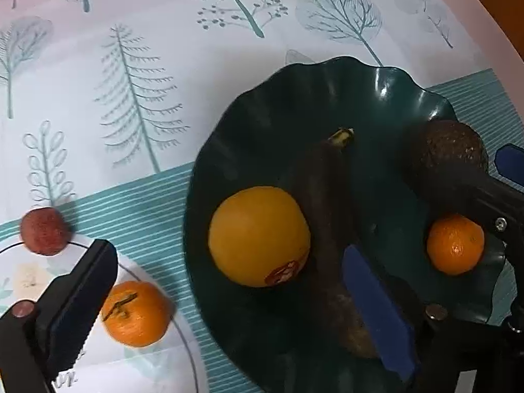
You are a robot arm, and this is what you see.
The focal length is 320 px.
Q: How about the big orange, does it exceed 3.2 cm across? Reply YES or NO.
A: YES
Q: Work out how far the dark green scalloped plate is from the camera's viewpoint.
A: 21.5 cm
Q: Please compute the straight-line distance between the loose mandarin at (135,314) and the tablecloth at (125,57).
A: 18.9 cm
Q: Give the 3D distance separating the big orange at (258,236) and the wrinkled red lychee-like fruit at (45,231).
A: 12.5 cm
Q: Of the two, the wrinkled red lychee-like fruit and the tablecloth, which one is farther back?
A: the tablecloth
